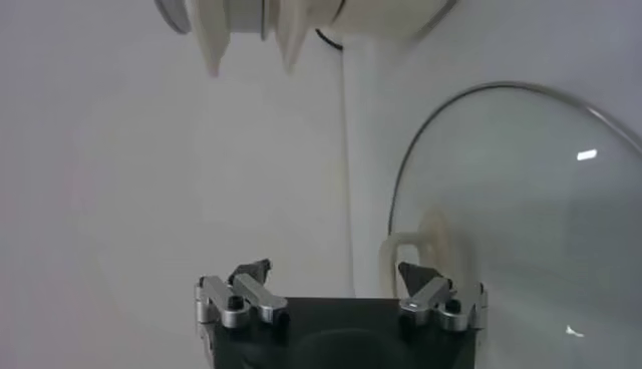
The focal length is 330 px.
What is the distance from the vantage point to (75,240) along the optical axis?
0.479 metres

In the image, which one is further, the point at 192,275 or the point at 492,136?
the point at 192,275

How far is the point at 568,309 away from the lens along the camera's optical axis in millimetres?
177

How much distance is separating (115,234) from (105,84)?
0.227 m

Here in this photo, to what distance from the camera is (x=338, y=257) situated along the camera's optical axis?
53.6 centimetres

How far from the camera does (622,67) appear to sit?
0.149m

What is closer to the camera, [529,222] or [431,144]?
[529,222]

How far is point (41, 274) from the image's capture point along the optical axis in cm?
46.9

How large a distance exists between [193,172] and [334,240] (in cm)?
24.7

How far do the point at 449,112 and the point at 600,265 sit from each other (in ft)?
0.502

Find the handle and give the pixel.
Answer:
(406,239)

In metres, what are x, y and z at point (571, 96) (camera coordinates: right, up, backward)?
(0.131, 0.047, -0.172)

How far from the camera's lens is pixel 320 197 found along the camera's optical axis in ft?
1.769

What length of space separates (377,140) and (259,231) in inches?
9.25

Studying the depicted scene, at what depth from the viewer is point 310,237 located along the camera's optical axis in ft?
1.744

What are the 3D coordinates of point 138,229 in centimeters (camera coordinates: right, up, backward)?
(-27.6, -6.5, -49.3)

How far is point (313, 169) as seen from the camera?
54.1 cm
